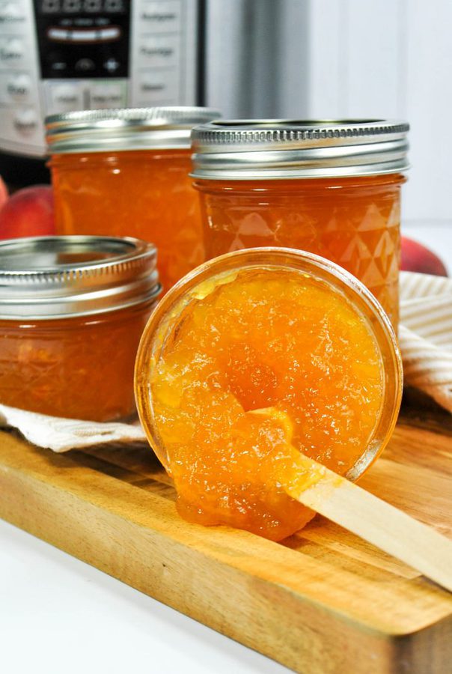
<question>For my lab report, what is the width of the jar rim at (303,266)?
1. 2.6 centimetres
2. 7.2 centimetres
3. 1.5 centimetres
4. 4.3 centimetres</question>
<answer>2. 7.2 centimetres</answer>
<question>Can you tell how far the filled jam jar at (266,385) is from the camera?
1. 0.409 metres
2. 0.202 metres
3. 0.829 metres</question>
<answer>1. 0.409 metres</answer>
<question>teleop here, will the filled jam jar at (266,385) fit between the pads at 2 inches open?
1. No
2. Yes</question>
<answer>1. No</answer>
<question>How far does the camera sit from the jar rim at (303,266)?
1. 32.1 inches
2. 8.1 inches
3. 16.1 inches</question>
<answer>3. 16.1 inches</answer>
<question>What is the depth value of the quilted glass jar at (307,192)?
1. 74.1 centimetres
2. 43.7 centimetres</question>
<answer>2. 43.7 centimetres</answer>
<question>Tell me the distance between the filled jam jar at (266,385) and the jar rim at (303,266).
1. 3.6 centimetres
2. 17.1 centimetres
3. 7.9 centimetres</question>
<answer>1. 3.6 centimetres</answer>
